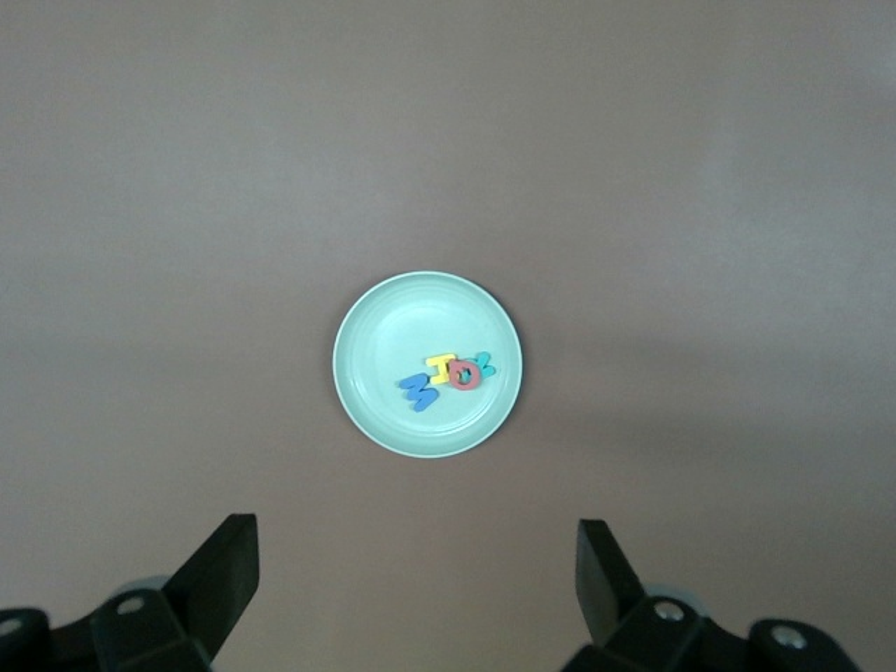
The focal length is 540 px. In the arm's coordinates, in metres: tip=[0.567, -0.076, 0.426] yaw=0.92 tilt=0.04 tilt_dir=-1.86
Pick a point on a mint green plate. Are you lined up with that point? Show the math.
Mint green plate: pixel (417, 315)
Where the gripper would land: (459, 358)
Offset right in the image ≈ -0.045 m
Offset up in the image ≈ 0.047 m
Image right, in the arm's axes = (cos(yaw), sin(yaw)) = (cos(0.92), sin(0.92)) = (0.606, 0.796)
Image up, in the arm's axes = (-sin(yaw), cos(yaw)) = (-0.796, 0.606)
Move = offset right × image right + offset up × image up = -0.045 × (0.606, 0.796) + 0.047 × (-0.796, 0.606) = (-0.065, -0.007) m
Goal = tip + move = (0.567, -0.076) + (-0.065, -0.007) = (0.502, -0.083) m
Length of the move = √((-0.065)² + (-0.007)²) = 0.065 m
Lined up (within 0.02 m)? 0.065 ≥ 0.02, so no
